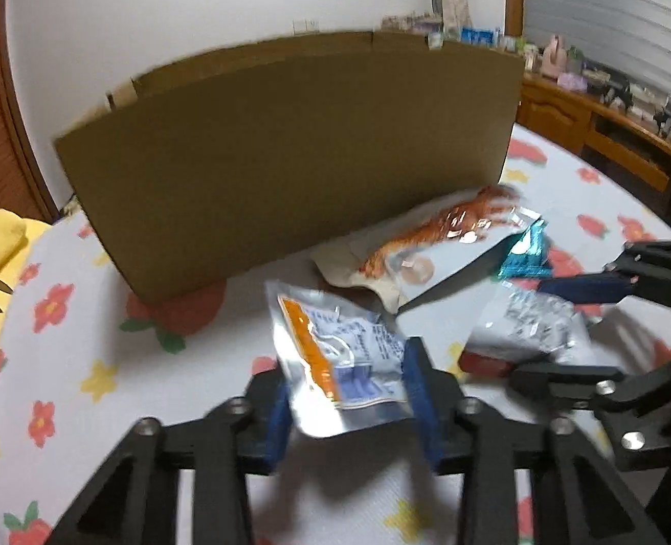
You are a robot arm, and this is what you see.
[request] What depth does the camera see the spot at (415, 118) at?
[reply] ~170 millimeters
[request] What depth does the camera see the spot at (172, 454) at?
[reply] ~63 millimeters
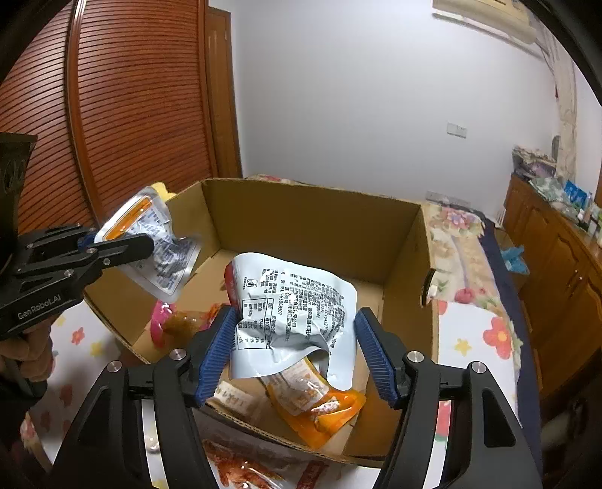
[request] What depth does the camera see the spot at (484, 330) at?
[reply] ~210 millimeters
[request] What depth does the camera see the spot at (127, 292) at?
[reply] ~220 millimeters
